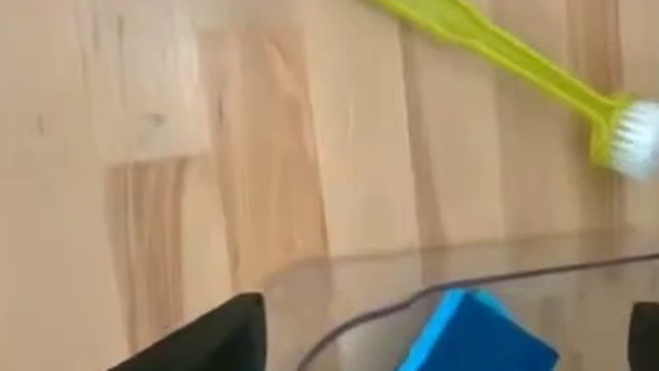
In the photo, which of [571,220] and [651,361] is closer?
[651,361]

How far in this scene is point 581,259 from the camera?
13.38 inches

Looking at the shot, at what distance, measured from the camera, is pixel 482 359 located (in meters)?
0.288

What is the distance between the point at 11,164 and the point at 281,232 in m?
0.106

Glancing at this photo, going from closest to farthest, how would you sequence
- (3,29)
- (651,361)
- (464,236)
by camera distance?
1. (651,361)
2. (3,29)
3. (464,236)

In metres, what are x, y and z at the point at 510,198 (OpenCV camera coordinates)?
(0.092, 0.007, 0.323)

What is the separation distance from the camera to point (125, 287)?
0.270 metres

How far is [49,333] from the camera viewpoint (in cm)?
26.3

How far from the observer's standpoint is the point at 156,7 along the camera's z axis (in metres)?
0.265

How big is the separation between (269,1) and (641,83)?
0.678 ft

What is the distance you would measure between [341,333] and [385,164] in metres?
0.081

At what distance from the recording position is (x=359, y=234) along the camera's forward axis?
29.9 cm

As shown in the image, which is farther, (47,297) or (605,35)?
(605,35)

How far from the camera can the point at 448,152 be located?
1.017ft

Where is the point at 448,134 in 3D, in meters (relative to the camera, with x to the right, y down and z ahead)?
(0.057, -0.024, 0.309)

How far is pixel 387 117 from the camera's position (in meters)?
0.299

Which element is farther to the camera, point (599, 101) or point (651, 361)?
point (599, 101)

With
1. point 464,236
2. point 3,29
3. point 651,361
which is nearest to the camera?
point 651,361

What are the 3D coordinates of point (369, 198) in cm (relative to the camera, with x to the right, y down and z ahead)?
(1.9, 0.6, 29.9)

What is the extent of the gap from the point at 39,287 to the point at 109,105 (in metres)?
0.075

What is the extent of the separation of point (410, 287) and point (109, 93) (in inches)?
6.12

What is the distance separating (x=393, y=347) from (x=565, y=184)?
124mm

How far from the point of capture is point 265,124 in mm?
282
